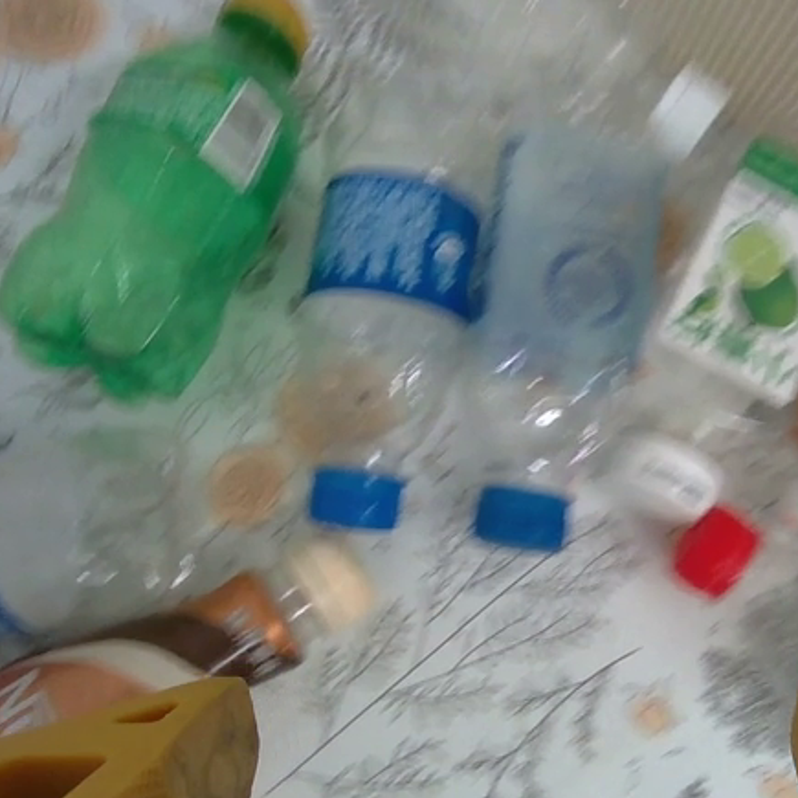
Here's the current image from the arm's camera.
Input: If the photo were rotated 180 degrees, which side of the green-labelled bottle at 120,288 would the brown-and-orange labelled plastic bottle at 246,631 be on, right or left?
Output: Left.
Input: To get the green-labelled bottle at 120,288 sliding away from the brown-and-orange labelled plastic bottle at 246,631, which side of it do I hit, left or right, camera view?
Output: Right.
